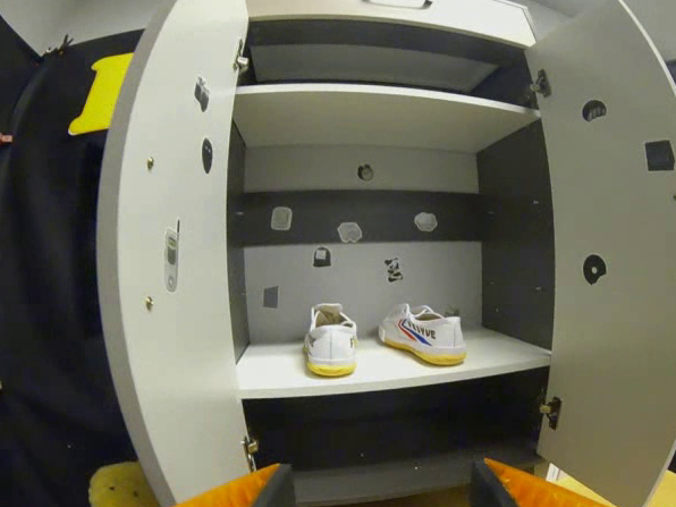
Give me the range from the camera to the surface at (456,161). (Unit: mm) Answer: Estimated at 749 mm.
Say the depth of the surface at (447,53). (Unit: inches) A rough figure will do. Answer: The depth is 22 in.
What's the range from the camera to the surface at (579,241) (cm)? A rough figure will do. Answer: Maybe 42 cm.
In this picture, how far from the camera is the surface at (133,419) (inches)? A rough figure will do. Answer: Maybe 6 in.
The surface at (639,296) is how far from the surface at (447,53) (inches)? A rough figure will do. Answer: The distance is about 22 in.
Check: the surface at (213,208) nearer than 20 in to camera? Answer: Yes.
